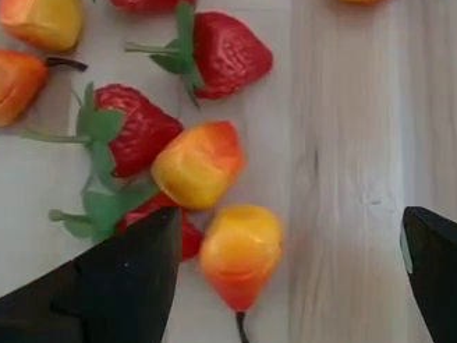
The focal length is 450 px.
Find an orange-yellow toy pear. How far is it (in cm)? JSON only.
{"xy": [238, 248], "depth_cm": 14.5}
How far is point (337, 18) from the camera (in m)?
0.187
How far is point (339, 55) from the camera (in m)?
0.184
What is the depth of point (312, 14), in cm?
18.7
